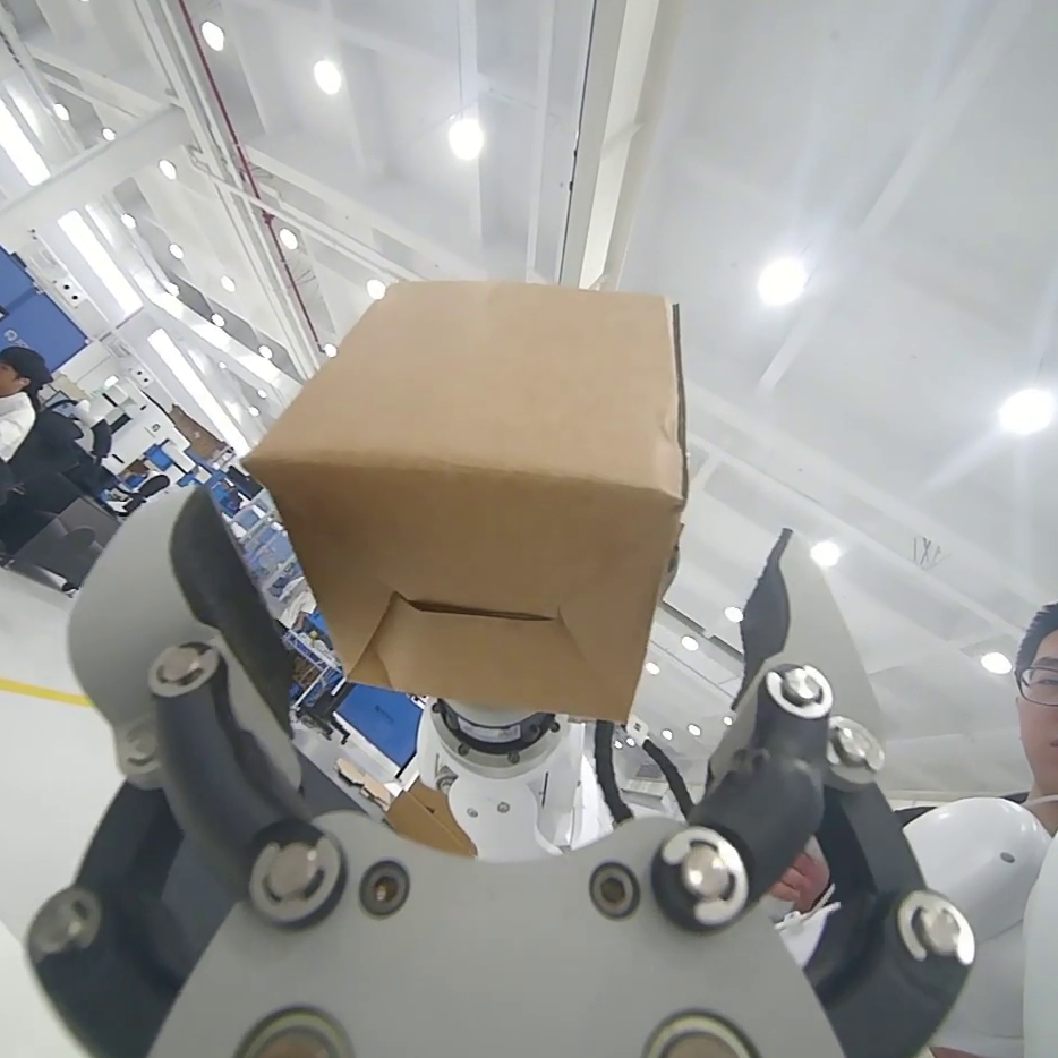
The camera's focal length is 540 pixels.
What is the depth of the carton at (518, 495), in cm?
9.4
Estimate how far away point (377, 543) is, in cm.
10.6
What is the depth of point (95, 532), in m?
4.001
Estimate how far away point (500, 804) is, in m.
0.289
